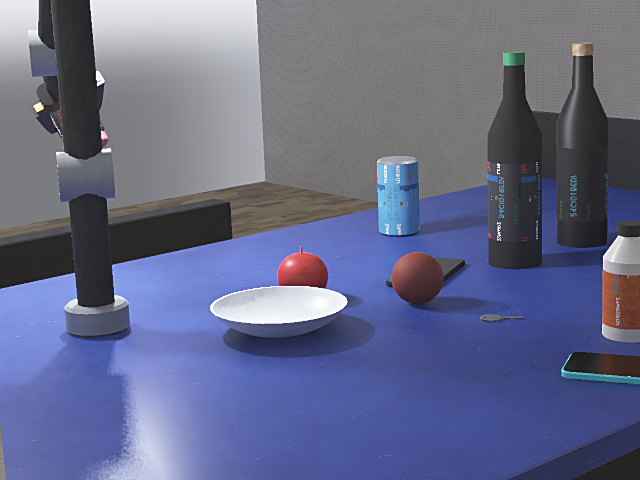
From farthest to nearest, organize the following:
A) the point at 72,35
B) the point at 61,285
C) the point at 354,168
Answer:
1. the point at 354,168
2. the point at 61,285
3. the point at 72,35

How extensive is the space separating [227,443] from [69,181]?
17.82 inches

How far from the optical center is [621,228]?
4.543 ft

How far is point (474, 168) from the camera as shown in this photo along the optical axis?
572.4 centimetres

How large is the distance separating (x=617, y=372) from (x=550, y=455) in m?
0.21

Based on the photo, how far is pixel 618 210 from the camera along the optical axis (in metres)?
2.09

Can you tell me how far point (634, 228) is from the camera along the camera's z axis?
137.7cm

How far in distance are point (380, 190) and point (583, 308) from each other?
51.4 centimetres

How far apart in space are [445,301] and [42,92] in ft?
2.09

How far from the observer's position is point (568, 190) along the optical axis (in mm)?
1831

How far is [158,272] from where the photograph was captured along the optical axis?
1.80 meters

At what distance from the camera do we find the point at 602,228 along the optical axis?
6.049 feet

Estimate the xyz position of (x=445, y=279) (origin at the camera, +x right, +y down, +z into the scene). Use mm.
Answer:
(172, 54, 1682)

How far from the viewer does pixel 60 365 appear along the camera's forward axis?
1393mm

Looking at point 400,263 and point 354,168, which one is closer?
point 400,263

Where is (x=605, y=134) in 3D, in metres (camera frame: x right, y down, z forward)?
(0.422, -0.156, 1.816)

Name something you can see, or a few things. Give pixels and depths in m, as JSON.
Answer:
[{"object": "bottle", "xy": [514, 175], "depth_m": 1.703}, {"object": "ball", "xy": [417, 278], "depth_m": 1.543}]

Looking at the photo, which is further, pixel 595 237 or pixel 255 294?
pixel 595 237
